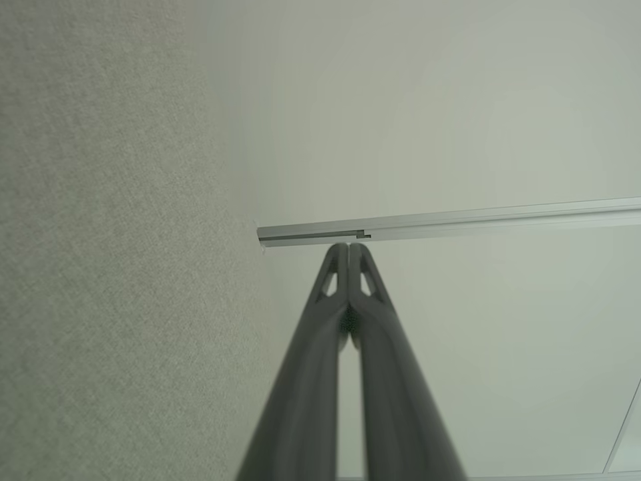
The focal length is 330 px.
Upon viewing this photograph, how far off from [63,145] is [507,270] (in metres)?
0.76

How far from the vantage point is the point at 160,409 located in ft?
0.76

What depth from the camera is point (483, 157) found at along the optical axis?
0.63 m

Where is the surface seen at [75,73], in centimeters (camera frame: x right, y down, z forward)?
(-13.6, -9.3, 19.0)

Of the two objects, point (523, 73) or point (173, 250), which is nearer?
point (173, 250)

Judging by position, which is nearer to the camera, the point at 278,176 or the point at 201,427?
the point at 201,427

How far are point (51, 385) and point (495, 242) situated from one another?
721 mm

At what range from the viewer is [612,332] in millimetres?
700

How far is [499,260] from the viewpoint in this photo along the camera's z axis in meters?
0.69

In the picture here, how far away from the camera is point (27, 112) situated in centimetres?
16.3

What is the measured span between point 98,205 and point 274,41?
20.40 inches

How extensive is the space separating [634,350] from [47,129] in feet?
3.58

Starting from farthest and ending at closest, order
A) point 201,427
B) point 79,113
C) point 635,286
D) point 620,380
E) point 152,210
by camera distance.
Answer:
point 620,380
point 635,286
point 201,427
point 152,210
point 79,113

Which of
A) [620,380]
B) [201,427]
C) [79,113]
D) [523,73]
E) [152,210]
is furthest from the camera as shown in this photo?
[620,380]

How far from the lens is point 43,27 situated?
0.17 metres

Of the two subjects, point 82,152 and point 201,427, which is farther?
point 201,427

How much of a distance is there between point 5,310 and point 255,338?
260 millimetres

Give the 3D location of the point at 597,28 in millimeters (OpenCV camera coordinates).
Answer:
(470, -363, 490)

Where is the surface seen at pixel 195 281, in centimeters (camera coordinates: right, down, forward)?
(-10.2, 3.4, 28.4)

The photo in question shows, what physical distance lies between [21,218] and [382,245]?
631 mm

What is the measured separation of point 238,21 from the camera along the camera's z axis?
1.915 ft

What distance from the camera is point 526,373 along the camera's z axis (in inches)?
30.98

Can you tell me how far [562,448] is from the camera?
0.88 m
